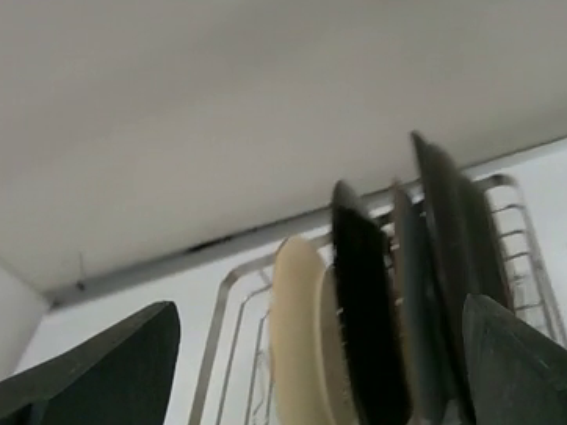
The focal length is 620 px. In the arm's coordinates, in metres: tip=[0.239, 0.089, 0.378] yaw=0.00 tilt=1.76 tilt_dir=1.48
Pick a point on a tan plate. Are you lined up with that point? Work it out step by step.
Tan plate: at (304, 341)
Where the gripper would land if it went straight down: below the image
Error right in the image ≈ -0.120 m
Error up in the image ≈ 0.187 m
Image right, in the arm's axes = (cos(yaw), sin(yaw)) = (cos(0.00), sin(0.00)) = (1.000, 0.000)
Image up, in the arm's axes = (-sin(yaw), cos(yaw)) = (0.000, 1.000)
Move = error right * image right + error up * image up = -0.120 * (1.000, 0.000) + 0.187 * (0.000, 1.000) = (-0.120, 0.187) m
Target = tip + move = (0.239, 0.089) + (-0.120, 0.187) = (0.119, 0.276) m
Distance to move = sqrt((-0.120)^2 + 0.187^2) = 0.222 m
Lined up (within 0.02 m)? 0.222 >= 0.02, so no
